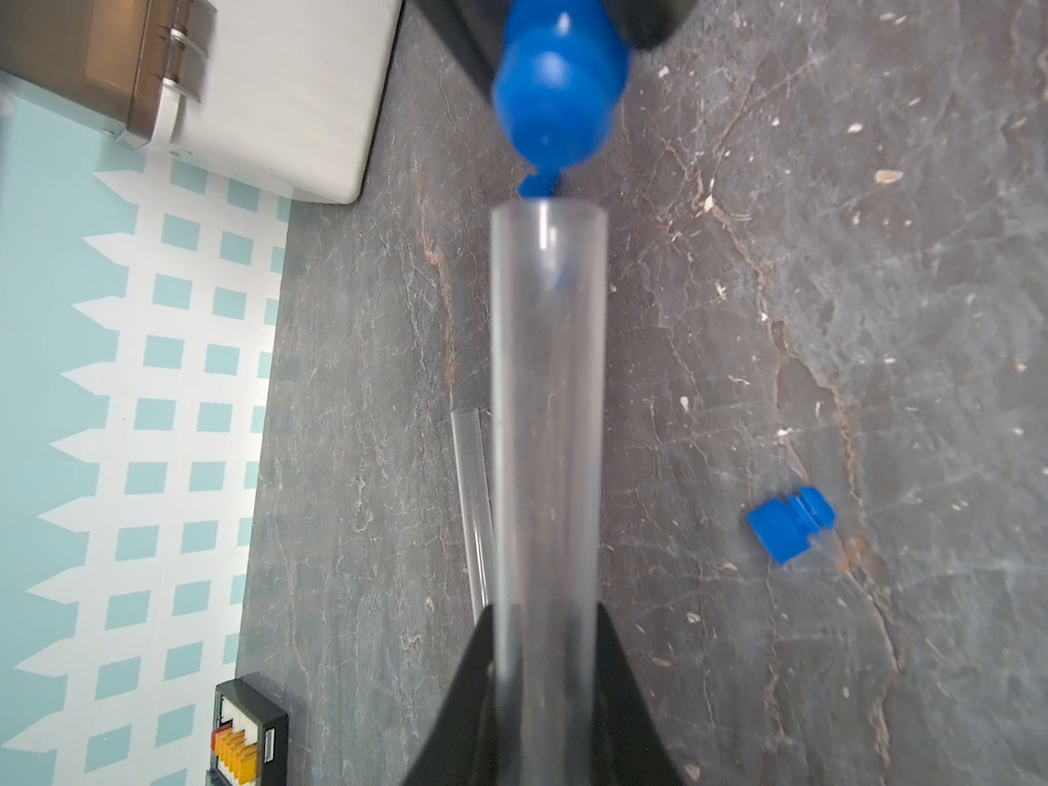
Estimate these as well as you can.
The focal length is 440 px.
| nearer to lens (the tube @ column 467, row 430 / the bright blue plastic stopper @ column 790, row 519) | The bright blue plastic stopper. |
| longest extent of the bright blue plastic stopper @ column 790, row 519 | 0.021 m. |
